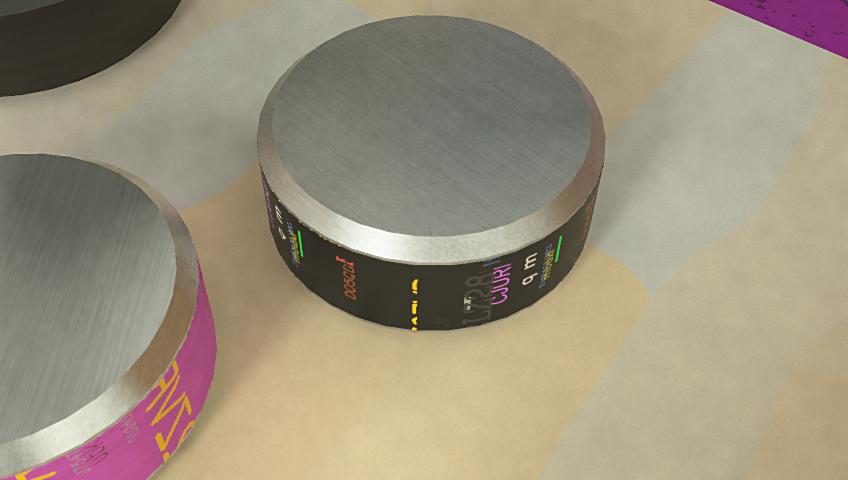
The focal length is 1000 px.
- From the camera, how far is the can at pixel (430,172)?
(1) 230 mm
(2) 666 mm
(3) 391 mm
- (1)
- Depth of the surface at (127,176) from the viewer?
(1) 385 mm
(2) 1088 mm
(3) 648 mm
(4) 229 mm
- (4)
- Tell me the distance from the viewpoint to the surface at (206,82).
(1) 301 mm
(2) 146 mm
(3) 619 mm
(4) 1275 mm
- (1)
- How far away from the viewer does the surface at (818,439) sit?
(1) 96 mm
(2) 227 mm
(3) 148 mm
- (2)
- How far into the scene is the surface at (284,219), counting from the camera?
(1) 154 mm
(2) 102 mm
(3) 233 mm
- (3)
